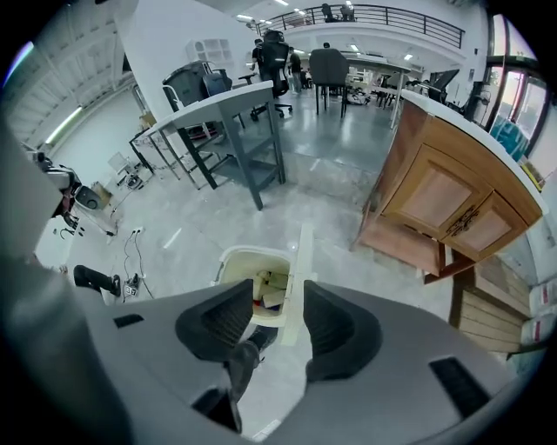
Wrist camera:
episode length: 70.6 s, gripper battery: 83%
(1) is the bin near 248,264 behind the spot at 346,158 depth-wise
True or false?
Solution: false
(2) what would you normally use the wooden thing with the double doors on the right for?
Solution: it's normally used for storing things behind its doors.
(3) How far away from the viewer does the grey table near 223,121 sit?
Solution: 484mm
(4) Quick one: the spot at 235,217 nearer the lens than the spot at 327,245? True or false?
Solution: false
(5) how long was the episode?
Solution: the episode was 70.6 s long.
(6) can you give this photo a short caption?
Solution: gripper above a bin in a bright workspace
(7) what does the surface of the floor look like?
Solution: pale, shiny and faintly marbled
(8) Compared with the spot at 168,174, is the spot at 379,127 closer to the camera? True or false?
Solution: true
